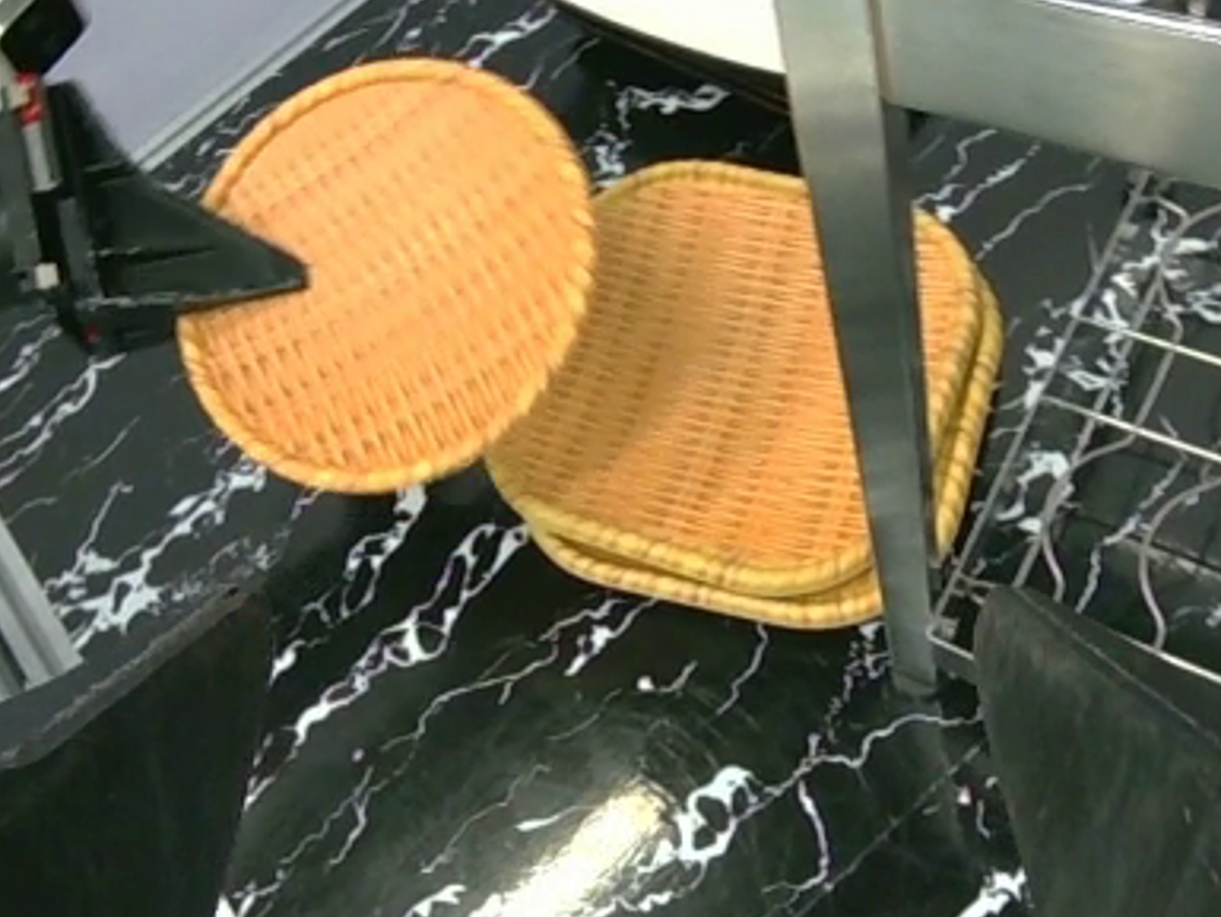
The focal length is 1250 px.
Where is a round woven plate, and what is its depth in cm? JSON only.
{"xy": [426, 195], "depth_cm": 51.1}
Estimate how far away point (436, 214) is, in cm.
50.9
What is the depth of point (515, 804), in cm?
52.2
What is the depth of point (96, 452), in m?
0.673
